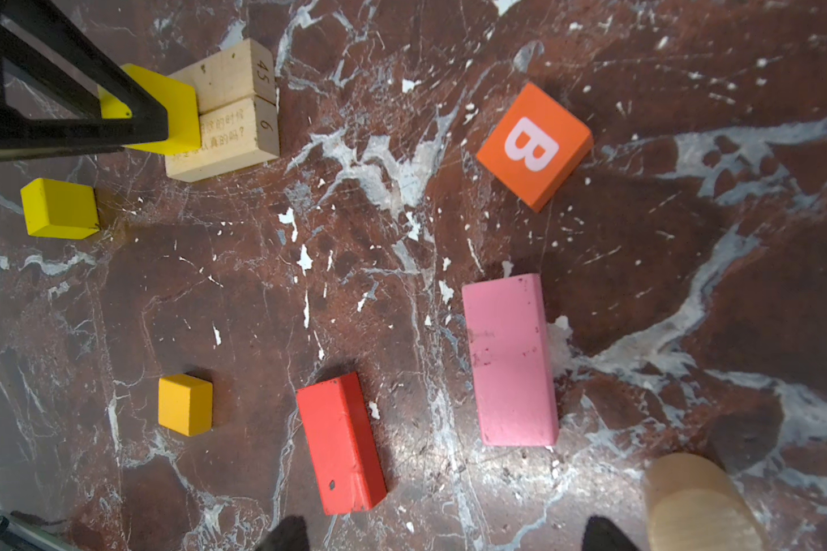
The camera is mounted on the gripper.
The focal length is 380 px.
> A gripper heading camera-left to come level with the yellow cube at <60, 203> halts here. Which error is this, stopped short or overshot?
Stopped short.
> If the image centre were the origin and the x-axis pointed left, would the yellow cube at <60, 203>'s x value be positive or negative?
Positive.
> Is the tan cylinder at <709, 541>'s center x pixel coordinate less than the pink brick at <505, 309>'s?
No.
> In a top-to-bottom list of what's in the photo, would the pink brick at <505, 309> be placed after the tan cylinder at <709, 541>?
No.
> If the pink brick at <505, 309> started tipping sideways toward the tan cylinder at <709, 541>, which side of the pink brick at <505, 309>, right or left as the camera sees it, would need a brace?
Right.
> If the picture were flipped upside down, would the yellow cube at <60, 203> be above the pink brick at <505, 309>?
No.
